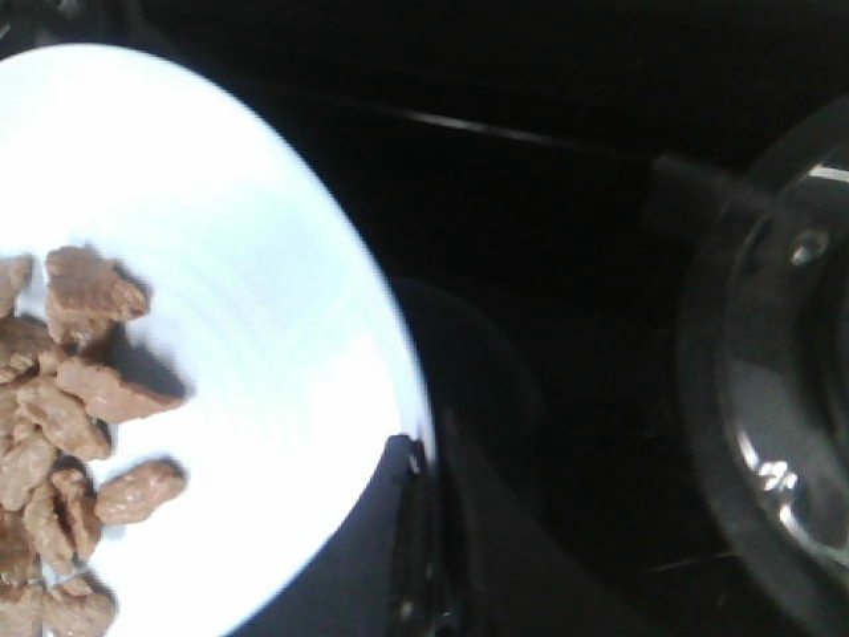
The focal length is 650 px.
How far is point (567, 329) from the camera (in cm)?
21.7
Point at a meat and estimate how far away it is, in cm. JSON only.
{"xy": [130, 496], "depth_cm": 15.4}
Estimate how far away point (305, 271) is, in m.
0.13
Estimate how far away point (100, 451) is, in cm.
15.6
